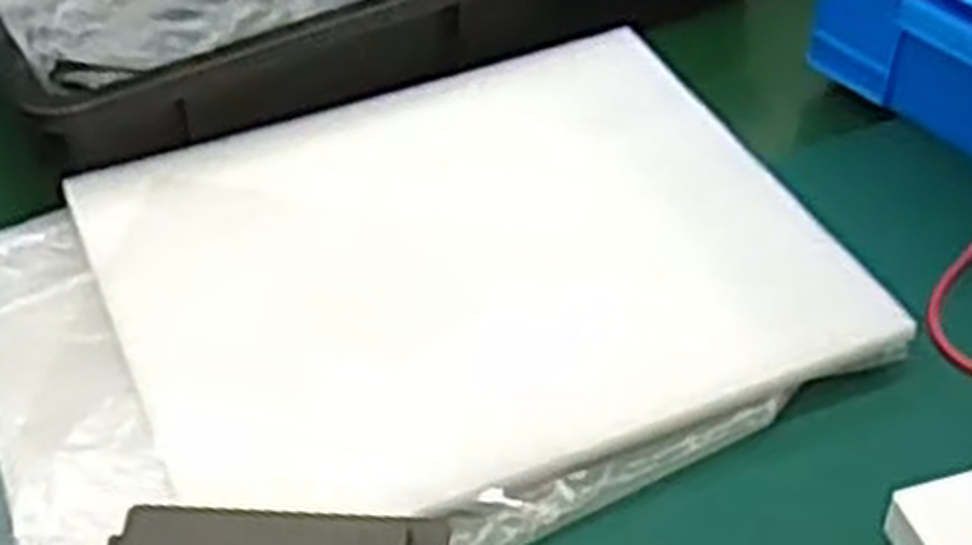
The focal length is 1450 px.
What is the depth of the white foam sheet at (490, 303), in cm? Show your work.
Edge pixels: (171, 499), (898, 303)
True size ≈ 32.8 cm
Size in the image = √((898 - 171)² + (499 - 303)²) = 753 px
Distance from the camera = focal length × true size / size in the image = 1450 × 32.8 / 753 = 63.2 cm
